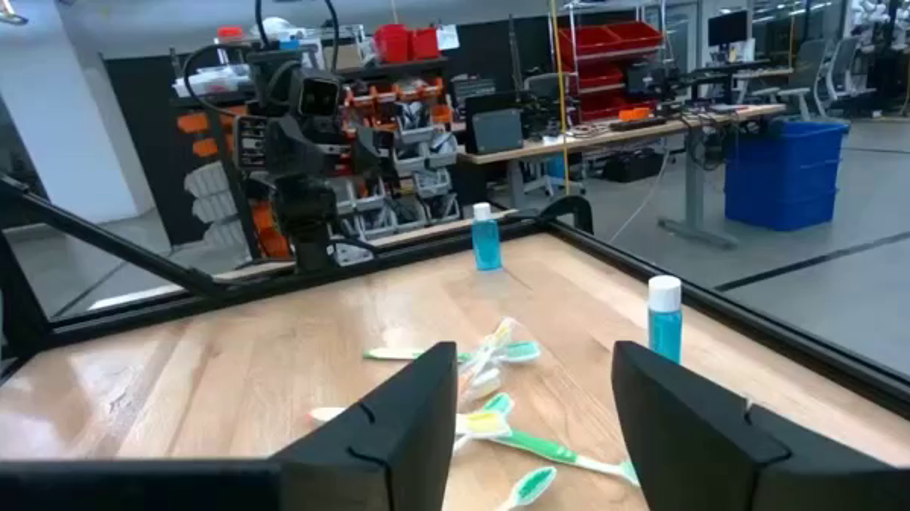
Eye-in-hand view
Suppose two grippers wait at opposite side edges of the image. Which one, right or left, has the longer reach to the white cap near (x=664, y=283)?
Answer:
left
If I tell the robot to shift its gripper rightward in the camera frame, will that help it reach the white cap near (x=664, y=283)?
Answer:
yes
